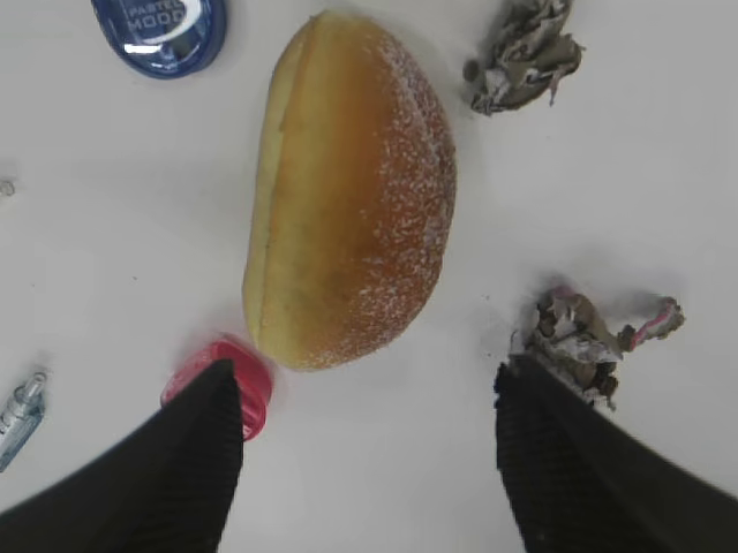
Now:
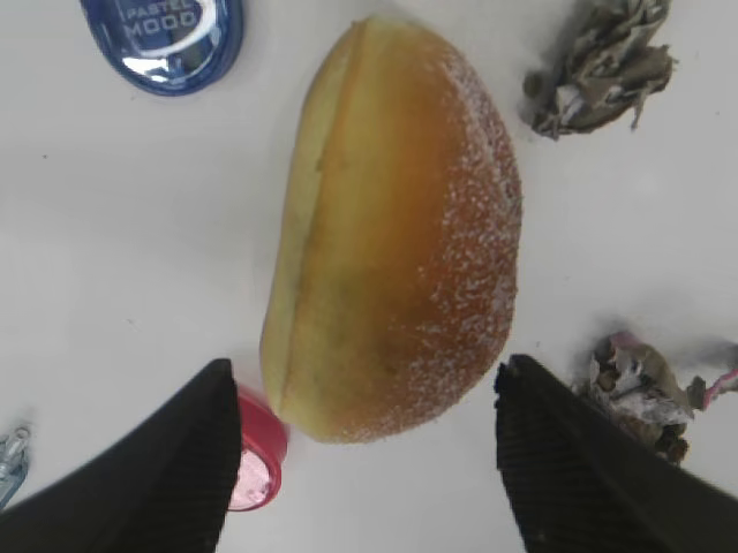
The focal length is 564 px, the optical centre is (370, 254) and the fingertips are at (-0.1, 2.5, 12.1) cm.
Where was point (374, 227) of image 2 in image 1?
[325, 176]
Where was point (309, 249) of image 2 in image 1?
[276, 196]
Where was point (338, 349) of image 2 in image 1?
[302, 280]
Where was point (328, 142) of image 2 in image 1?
[287, 108]
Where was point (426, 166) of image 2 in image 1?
[364, 127]
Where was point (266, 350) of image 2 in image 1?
[245, 290]
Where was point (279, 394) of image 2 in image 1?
[257, 326]
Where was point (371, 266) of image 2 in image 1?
[324, 208]
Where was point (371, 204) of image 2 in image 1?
[323, 158]
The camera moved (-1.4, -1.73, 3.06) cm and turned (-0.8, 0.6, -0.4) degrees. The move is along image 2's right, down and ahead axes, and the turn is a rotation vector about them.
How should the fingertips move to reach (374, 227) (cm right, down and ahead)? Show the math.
In image 1: (325, 176)
Lens distortion: small
With the camera's turn undone = (325, 176) rotated by (0.8, -0.6, 0.4) degrees = (320, 168)
Disparity in y = 168 - 227 = -59 px
Pixels from centre = 168 - 254 = -86 px
Depth = (focal length * move down - pixels from centre * move ahead) / disparity = (564 * (-1.73) - (-86) * 3.06) / (-59) = (-975.72 - (-263.16)) / (-59) = -712.56 / (-59) = 12.1 cm
Right of the camera = (x - centre x) * depth / focal length = (374 - 370) * 12.1 / 564 = 0.1 cm
Down from the camera = (y - centre y) * depth / focal length = (227 - 254) * 12.1 / 564 = -0.6 cm
From the fingertips = (right, down, depth) - fingertips = (0.1, -0.6, 12.1) - (-0.1, 2.5, 12.1) = (0.2, -3.1, 0.0) cm
Would closing now pinch that exact spot? no
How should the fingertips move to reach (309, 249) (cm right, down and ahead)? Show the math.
In image 1: (276, 196)
Lens distortion: small
With the camera's turn undone = (276, 196) rotated by (0.8, -0.6, 0.4) degrees = (270, 187)
Disparity in y = 187 - 249 = -62 px
Pixels from centre = 187 - 254 = -67 px
Depth = (focal length * move down - pixels from centre * move ahead) / disparity = (564 * (-1.73) - (-67) * 3.06) / (-62) = (-975.72 - (-205.02)) / (-62) = -770.7 / (-62) = 12.4 cm
Right of the camera = (x - centre x) * depth / focal length = (309 - 370) * 12.4 / 564 = -1.3 cm
Down from the camera = (y - centre y) * depth / focal length = (249 - 254) * 12.4 / 564 = -0.1 cm
From the fingertips = (right, down, depth) - fingertips = (-1.3, -0.1, 12.4) - (-0.1, 2.5, 12.1) = (-1.2, -2.6, 0.3) cm
Would closing now pinch that exact spot? no
